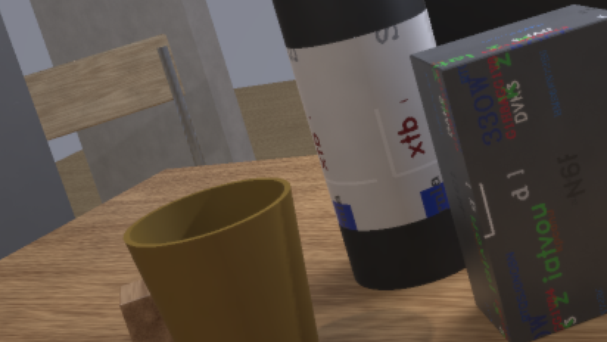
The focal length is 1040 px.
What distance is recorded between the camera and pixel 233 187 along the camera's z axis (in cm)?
54.2

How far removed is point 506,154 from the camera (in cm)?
49.3

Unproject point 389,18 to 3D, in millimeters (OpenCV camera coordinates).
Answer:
(49, -87, 589)

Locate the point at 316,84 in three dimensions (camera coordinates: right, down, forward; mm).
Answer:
(7, -50, 608)

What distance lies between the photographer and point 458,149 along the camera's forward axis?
1.624 ft

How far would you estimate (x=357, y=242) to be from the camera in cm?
63.7

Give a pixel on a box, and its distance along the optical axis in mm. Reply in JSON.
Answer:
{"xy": [548, 170], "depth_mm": 498}

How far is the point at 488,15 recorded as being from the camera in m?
1.186

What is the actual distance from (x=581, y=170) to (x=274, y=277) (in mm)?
157

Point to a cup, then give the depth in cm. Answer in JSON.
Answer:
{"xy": [237, 302], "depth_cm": 48.1}

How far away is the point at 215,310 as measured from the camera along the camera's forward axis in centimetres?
48.2

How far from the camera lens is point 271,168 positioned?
100.1cm

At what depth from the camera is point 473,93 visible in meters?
0.484
